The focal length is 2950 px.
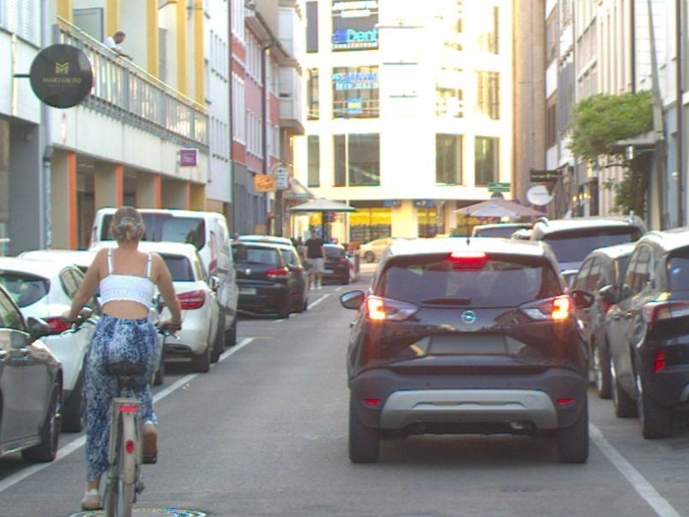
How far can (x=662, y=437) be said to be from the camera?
23995 millimetres

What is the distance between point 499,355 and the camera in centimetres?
2020

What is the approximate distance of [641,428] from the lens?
2463 centimetres

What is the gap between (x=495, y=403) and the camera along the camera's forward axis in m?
20.1

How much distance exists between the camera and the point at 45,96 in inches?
1826

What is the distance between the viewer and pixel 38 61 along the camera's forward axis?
46.0 m

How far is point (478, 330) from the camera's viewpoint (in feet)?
66.3

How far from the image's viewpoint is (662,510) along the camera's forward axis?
17.4 meters

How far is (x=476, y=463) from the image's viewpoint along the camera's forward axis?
2089cm
